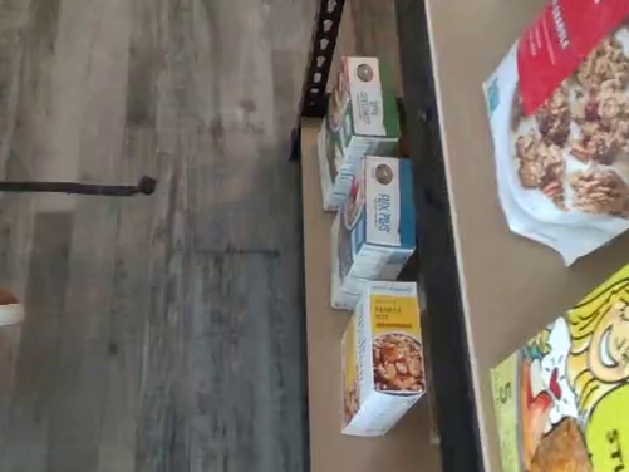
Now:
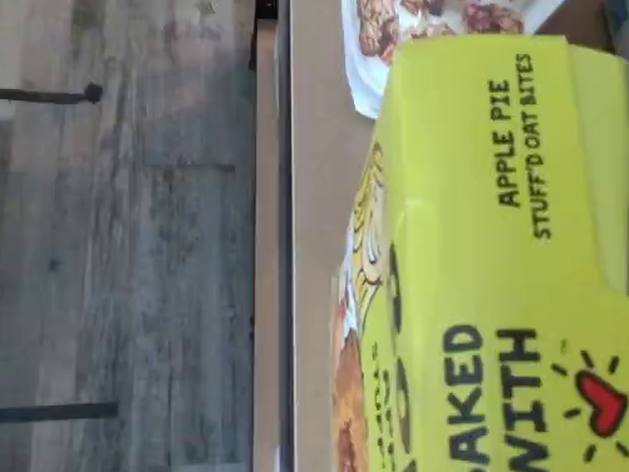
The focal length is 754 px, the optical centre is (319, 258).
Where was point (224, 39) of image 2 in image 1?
[266, 134]
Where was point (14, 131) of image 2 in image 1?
[74, 221]
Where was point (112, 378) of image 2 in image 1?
[170, 458]
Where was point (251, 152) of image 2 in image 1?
[295, 239]
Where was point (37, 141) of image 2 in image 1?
[94, 230]
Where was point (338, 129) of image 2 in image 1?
[495, 246]
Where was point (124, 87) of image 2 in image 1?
[175, 179]
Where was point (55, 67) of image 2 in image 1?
[111, 161]
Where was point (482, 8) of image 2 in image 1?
out of view
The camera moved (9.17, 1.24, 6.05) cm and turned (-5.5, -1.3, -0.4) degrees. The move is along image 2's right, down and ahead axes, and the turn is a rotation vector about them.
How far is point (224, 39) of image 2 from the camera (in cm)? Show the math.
Same point in image 1: (266, 134)
Lens distortion: small
Corrected for the turn = (266, 134) rotated by (5.5, 1.3, 0.4) degrees = (283, 58)
Shift in x = 283 - 224 = 59 px
Pixels from centre = 283 - 319 = -36 px
Depth = (focal length * move right - pixels from centre * move ahead) / shift = (754 * 9.17 - (-36) * 6.05) / 59 = (6914.18 - (-217.8)) / 59 = 7131.98 / 59 = 120.9 cm
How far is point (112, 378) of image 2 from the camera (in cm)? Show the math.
Same point in image 1: (170, 458)
Lens distortion: small
Corrected for the turn = (170, 458) rotated by (5.5, 1.3, 0.4) degrees = (189, 381)
Shift in x = 189 - 112 = 77 px
Pixels from centre = 189 - 319 = -130 px
Depth = (focal length * move right - pixels from centre * move ahead) / shift = (754 * 9.17 - (-130) * 6.05) / 77 = (6914.18 - (-786.5)) / 77 = 7700.68 / 77 = 100.0 cm
